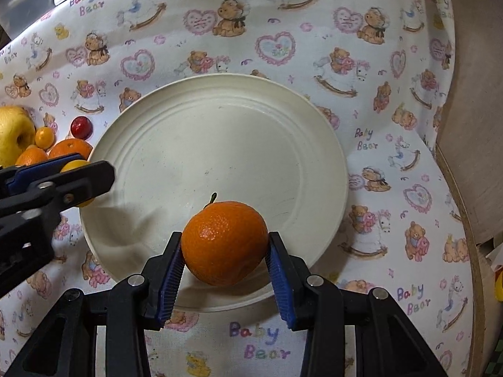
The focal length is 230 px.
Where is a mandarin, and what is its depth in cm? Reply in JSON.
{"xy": [224, 240], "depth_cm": 9.5}
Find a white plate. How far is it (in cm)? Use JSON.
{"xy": [243, 138], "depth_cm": 18.1}
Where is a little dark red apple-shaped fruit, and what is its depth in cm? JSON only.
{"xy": [82, 128], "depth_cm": 20.8}
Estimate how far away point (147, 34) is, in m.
0.16
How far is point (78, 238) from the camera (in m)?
0.16
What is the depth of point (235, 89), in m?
0.20
